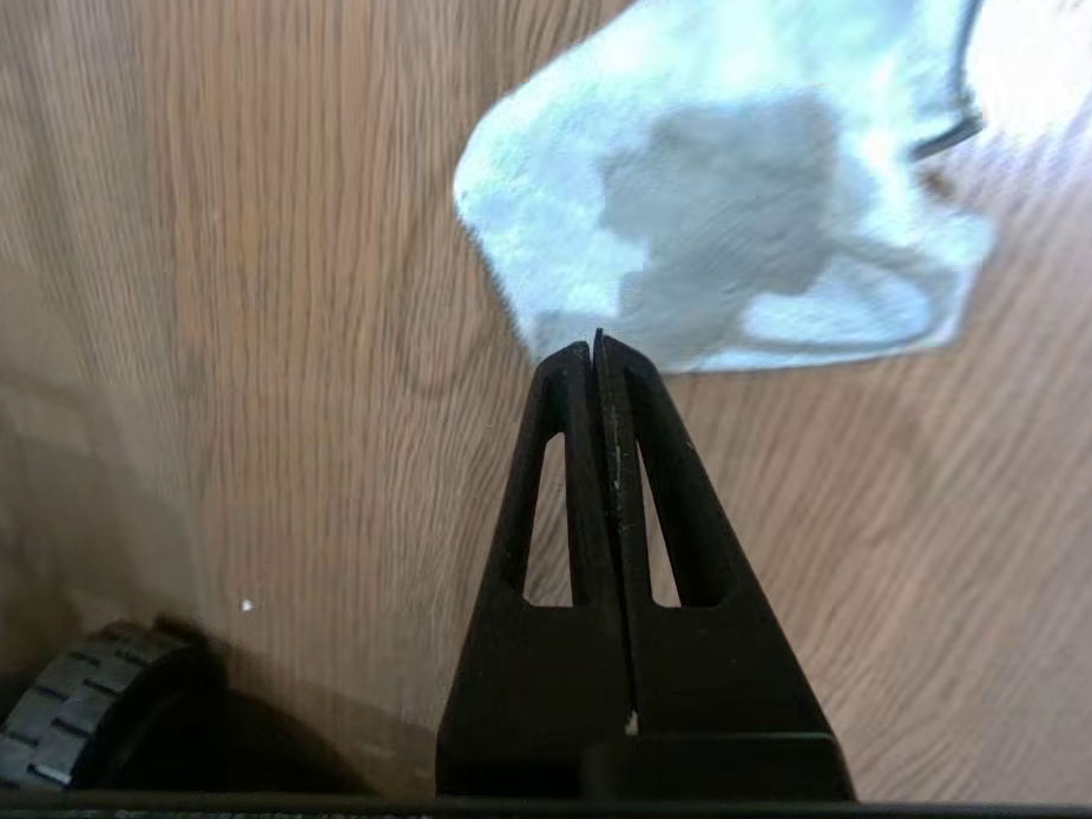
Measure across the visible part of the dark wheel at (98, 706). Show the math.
True size: about 12.1 cm
Endpoints: (15, 706), (218, 706)
Apparent size = 218 - 15 = 203 px
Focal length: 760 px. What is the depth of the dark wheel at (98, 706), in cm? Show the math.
Depth = focal length * true size / apparent size = 760 * 12.1 / 203 = 45.3 cm
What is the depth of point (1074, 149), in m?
0.246
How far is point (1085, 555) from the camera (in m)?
0.303
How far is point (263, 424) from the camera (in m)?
0.402
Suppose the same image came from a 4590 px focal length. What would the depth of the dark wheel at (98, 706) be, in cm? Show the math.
Depth = focal length * true size / apparent size = 4590 * 12.1 / 203 = 273.6 cm
